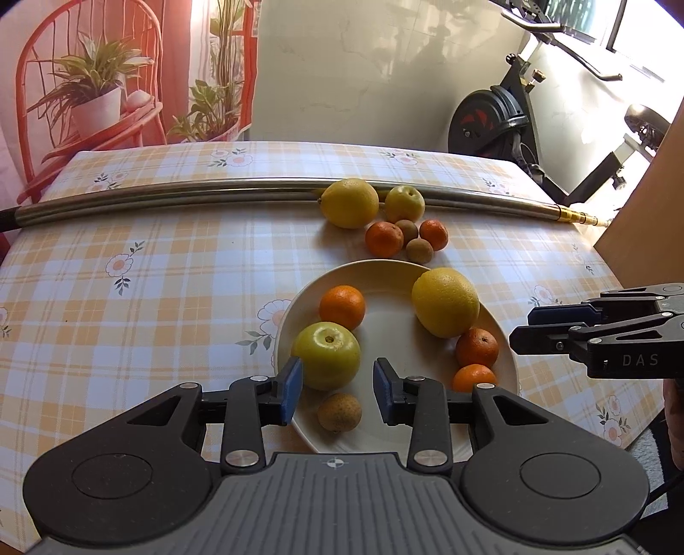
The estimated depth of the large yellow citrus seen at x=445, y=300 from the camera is 9.5 in.
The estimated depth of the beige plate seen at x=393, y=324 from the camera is 10.7 in.
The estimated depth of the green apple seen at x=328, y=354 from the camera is 7.9 in.
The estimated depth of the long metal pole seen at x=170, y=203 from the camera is 12.6 in.
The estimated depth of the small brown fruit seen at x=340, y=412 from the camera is 7.7 in.
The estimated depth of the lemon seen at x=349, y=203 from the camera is 12.4 in.
